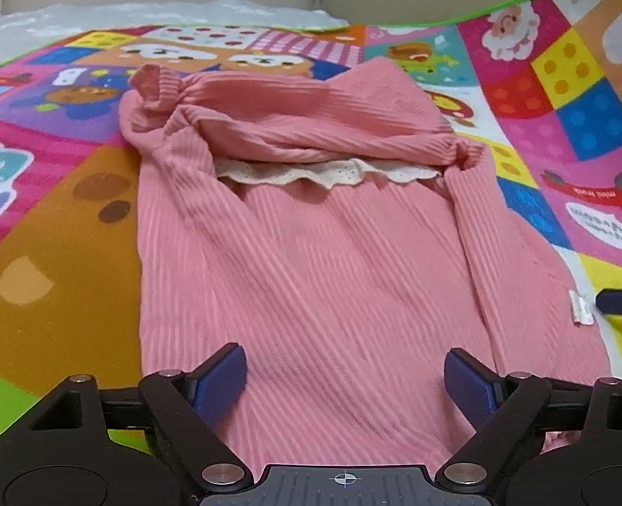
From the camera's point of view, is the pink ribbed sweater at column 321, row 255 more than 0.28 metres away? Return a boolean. False
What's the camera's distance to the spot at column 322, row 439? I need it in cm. About 12.3 centimetres.
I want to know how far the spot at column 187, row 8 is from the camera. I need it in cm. 92.9 centimetres or so.
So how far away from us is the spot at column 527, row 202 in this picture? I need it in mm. Estimated at 325 millimetres.
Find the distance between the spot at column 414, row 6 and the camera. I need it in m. Somewhere near 0.776 metres.
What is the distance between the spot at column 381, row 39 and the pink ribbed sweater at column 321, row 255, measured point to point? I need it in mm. Around 684 millimetres.
